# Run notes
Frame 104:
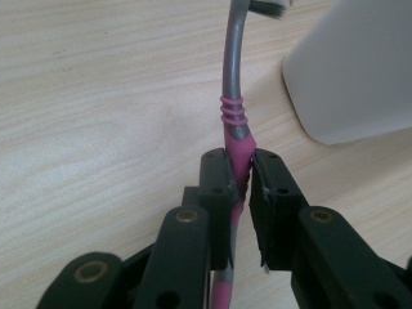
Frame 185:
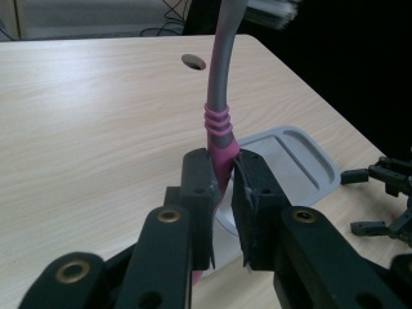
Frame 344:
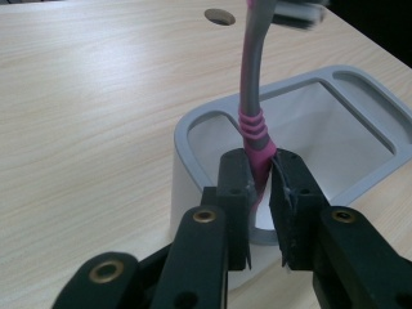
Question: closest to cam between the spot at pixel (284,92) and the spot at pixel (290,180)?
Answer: the spot at pixel (290,180)

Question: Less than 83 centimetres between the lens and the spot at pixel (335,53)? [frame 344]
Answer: yep

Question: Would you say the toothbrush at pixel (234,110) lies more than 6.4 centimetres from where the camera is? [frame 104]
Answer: yep

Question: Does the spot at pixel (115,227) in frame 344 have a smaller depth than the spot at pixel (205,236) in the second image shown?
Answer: nope

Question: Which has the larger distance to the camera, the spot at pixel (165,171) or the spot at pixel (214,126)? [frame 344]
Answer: the spot at pixel (165,171)

